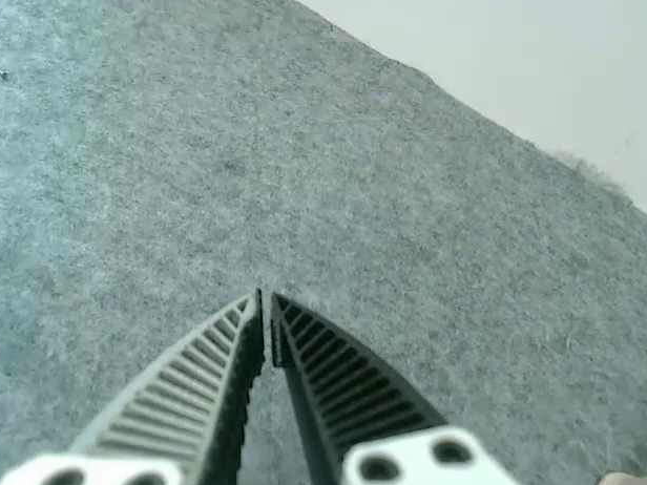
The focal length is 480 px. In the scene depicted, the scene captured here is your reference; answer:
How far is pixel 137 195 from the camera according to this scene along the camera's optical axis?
0.237 metres

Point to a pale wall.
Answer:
(530, 54)

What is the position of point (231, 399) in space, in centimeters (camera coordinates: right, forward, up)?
(-1.8, 9.5, -3.1)

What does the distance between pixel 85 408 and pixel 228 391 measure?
0.127m

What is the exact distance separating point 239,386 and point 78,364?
0.412 feet

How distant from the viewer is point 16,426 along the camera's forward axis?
0.178 metres

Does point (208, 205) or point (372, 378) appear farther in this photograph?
point (208, 205)

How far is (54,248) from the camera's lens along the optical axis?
0.696 ft

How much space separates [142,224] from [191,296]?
4.4cm

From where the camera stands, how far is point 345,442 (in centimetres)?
8.3

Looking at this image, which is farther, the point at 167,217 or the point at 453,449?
the point at 167,217

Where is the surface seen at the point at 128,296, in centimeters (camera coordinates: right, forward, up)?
(-8.8, 21.3, -2.4)

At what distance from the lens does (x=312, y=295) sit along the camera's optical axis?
244 mm

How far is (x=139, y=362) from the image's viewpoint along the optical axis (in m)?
0.203

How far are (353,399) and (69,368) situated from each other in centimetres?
15.0

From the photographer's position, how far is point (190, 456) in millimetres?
80

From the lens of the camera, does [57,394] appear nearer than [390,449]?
No

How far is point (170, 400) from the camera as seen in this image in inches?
3.56
